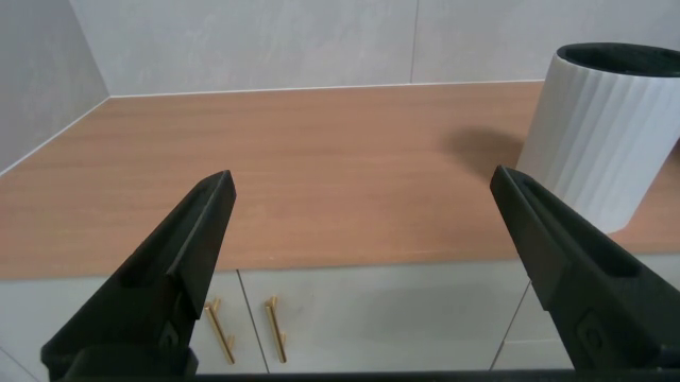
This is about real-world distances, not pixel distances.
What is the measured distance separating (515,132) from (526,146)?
23.0cm

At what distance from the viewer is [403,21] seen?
2.686ft

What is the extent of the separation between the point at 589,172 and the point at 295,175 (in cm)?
39.8

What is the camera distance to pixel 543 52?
34.76 inches

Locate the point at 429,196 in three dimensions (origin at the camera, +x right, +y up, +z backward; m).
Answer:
(0.134, -0.002, -0.509)

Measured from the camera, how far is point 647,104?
348 mm

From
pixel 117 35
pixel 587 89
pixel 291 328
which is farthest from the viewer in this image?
pixel 117 35

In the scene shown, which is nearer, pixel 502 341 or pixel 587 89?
pixel 587 89

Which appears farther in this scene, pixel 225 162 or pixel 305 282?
pixel 225 162

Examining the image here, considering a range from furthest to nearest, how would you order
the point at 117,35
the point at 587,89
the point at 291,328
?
the point at 117,35
the point at 291,328
the point at 587,89

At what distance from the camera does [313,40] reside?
831mm

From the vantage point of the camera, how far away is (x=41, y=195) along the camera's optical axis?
53.5 centimetres

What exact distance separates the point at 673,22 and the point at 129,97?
1.395 metres

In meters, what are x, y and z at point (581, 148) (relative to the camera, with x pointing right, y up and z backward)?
(0.281, 0.055, -0.395)

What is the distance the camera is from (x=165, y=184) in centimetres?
55.2

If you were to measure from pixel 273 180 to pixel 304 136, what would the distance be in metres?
0.161

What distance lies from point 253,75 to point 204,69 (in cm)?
11.9

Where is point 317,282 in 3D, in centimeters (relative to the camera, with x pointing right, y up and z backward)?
(-2.8, -11.4, -45.3)

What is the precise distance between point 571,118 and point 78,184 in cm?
71.4

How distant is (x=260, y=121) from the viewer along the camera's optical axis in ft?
2.425

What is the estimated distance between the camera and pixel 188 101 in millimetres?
847

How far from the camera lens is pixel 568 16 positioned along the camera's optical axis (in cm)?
83.7

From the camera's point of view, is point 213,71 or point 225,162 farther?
point 213,71
